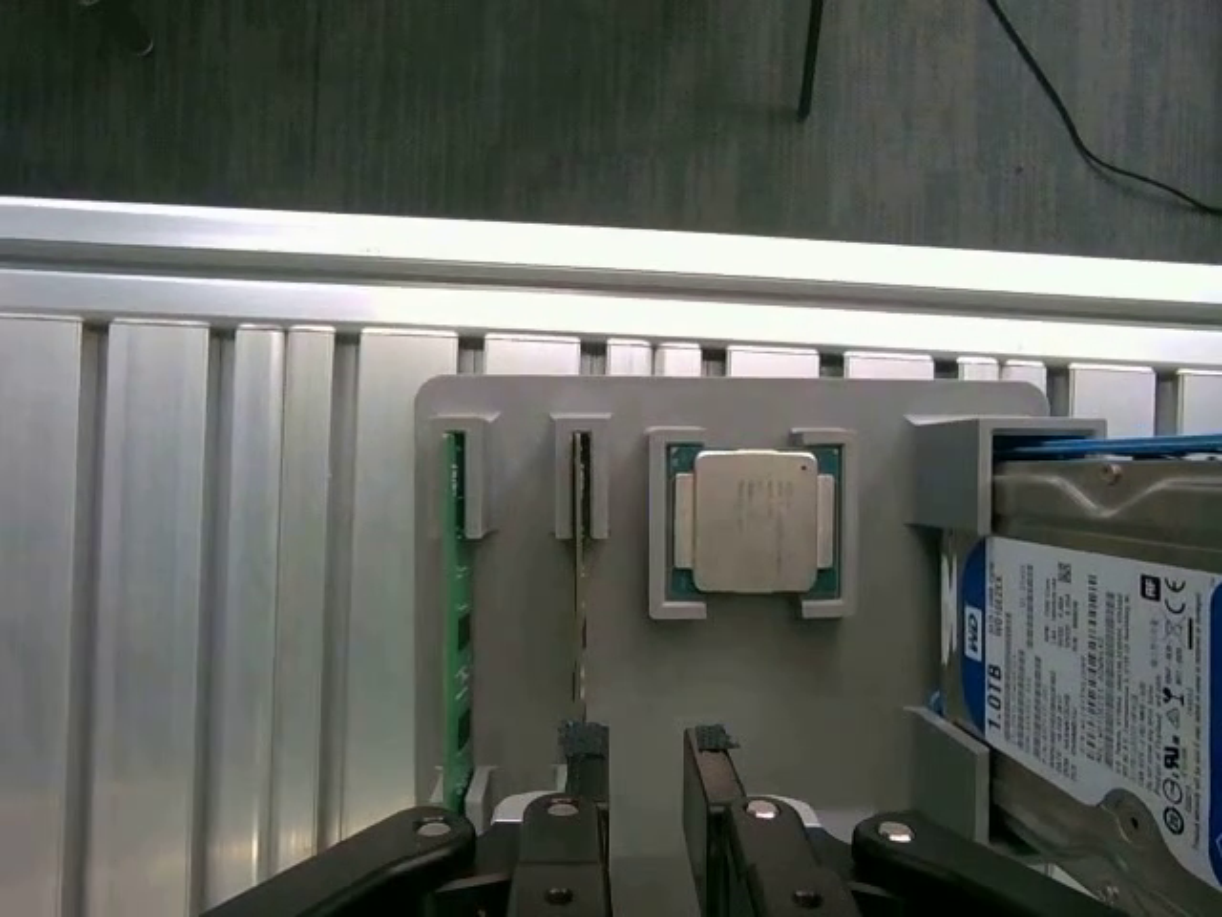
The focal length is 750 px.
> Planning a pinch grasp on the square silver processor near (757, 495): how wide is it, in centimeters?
4 cm
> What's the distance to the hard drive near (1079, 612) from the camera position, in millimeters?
176 mm
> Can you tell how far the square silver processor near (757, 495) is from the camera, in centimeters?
23 cm
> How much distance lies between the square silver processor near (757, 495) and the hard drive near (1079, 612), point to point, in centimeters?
9 cm
